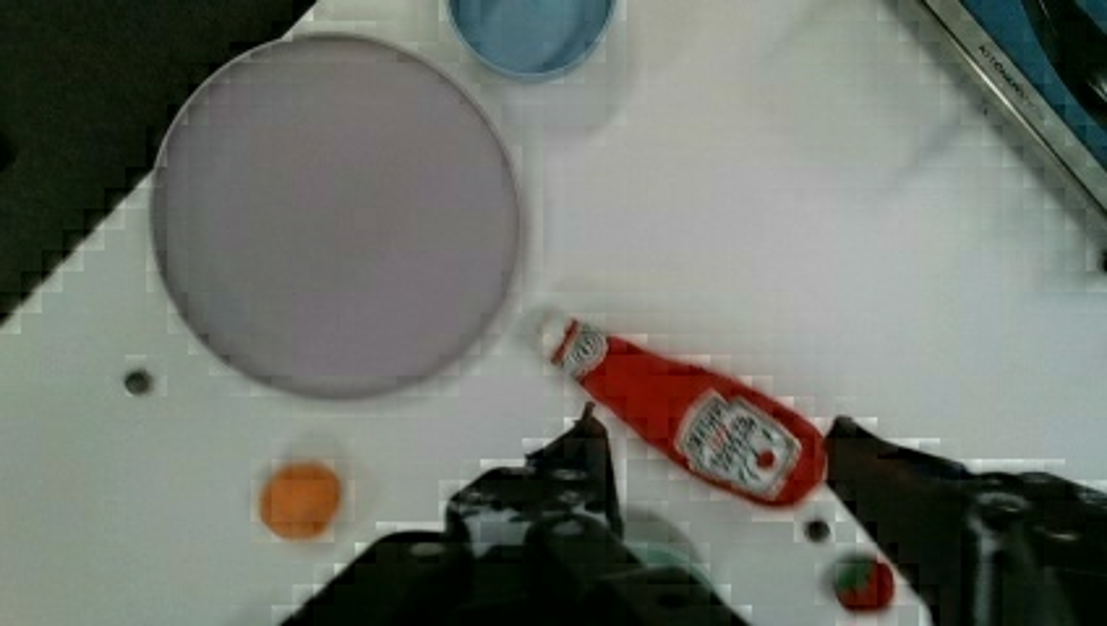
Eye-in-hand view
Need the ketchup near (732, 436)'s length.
Approx. 19.8 cm
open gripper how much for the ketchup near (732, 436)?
Approx. 5.7 cm
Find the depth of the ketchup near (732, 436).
Approx. 50.2 cm
